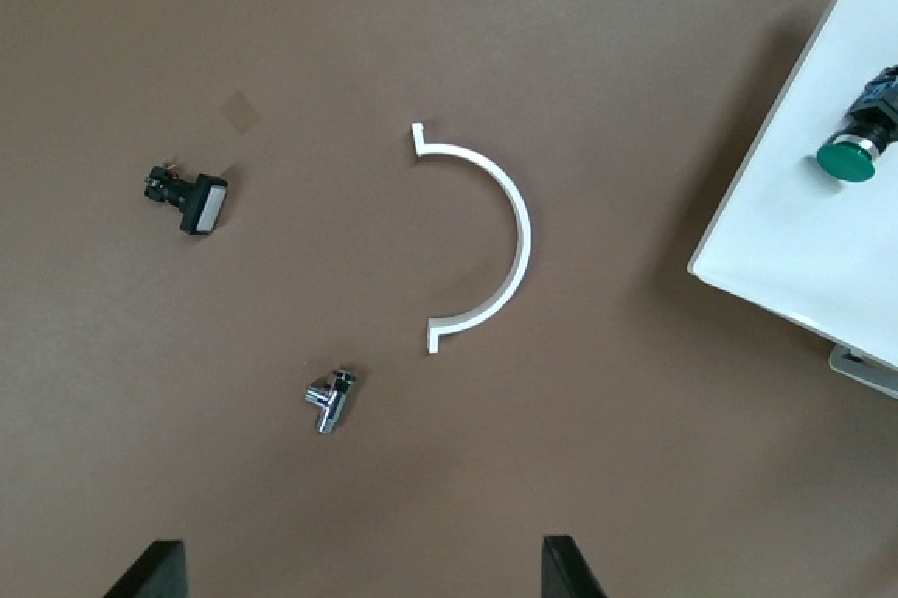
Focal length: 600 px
If the hand keeps moving straight where it points, how far until the fingertips are level with the green button?
A: 26.6 centimetres B: 42.0 centimetres
Answer: A
How much do the fingers need to go left or right to get in line with the green button?
A: 31.8 centimetres to the left B: 31.8 centimetres to the right
Answer: B
